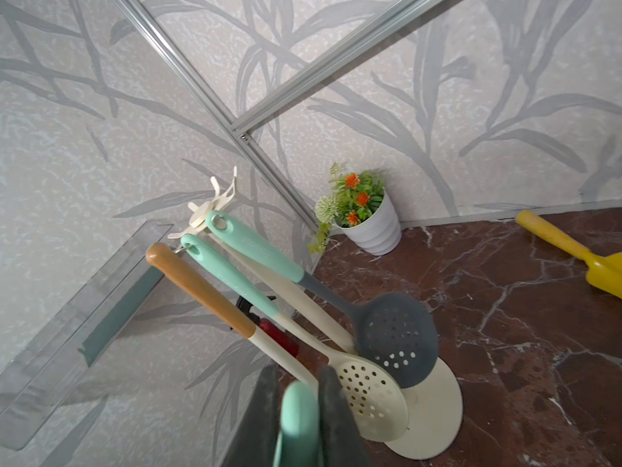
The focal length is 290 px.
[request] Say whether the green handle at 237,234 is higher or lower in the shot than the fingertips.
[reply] Higher.
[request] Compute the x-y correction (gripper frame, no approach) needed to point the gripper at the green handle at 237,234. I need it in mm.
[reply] Left: 49 mm, down: 33 mm.
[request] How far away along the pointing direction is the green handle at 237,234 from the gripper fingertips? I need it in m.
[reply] 0.144 m.
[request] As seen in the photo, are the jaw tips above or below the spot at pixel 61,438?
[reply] Above.
